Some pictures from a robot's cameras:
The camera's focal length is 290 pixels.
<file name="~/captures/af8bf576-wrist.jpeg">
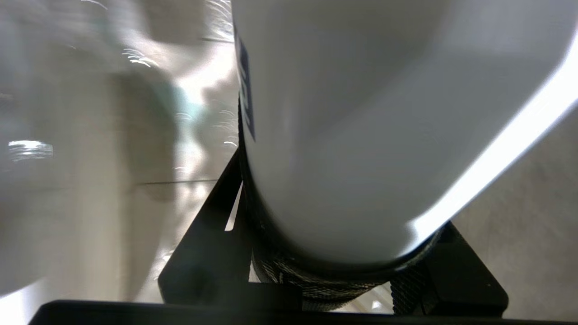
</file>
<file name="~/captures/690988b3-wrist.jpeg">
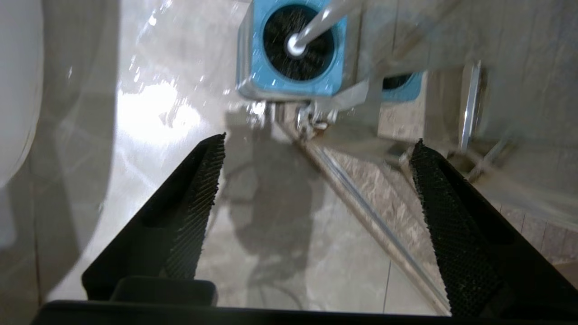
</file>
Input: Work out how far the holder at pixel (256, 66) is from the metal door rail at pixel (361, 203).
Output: 30 centimetres.
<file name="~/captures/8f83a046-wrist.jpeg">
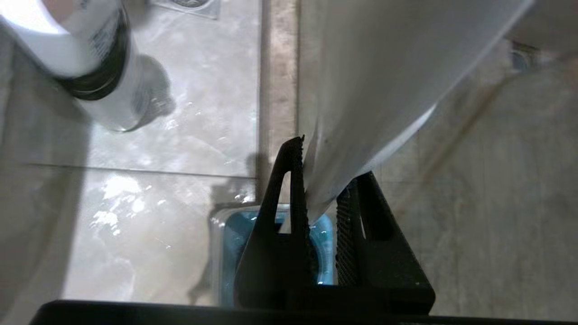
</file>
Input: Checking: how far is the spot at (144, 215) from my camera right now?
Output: 36 centimetres.
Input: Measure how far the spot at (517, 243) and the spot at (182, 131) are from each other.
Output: 65 centimetres.
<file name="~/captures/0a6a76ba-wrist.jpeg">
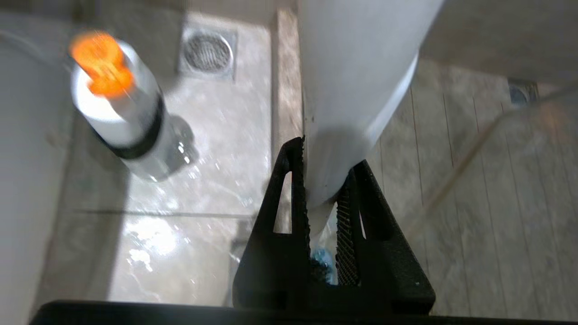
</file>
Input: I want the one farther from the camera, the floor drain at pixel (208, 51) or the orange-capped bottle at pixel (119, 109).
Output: The floor drain.
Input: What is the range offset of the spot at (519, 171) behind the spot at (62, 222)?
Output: 24 centimetres.
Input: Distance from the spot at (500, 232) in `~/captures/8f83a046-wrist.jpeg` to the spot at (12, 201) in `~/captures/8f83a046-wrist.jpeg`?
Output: 76 centimetres.
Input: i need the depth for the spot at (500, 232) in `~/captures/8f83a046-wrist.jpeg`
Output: 55 centimetres.
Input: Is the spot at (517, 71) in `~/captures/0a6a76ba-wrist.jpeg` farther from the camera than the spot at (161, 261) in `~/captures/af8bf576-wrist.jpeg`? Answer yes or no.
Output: Yes.
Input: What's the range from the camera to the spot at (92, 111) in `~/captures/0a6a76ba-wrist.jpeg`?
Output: 23 centimetres.
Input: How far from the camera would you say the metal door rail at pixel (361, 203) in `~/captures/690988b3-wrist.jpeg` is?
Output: 49 centimetres.
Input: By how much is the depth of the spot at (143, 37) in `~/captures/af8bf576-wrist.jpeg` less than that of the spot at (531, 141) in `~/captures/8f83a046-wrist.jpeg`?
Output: 17 centimetres.
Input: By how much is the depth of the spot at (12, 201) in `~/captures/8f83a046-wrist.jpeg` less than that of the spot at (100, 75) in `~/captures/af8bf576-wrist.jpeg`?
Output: 12 centimetres.
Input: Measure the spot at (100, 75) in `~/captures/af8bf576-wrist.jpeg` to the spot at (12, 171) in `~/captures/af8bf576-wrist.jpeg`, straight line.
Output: 19 centimetres.
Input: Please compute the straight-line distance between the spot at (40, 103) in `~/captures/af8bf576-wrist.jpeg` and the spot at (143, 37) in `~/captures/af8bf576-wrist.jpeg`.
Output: 18 centimetres.
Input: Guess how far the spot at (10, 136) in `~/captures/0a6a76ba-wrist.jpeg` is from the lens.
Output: 40 centimetres.
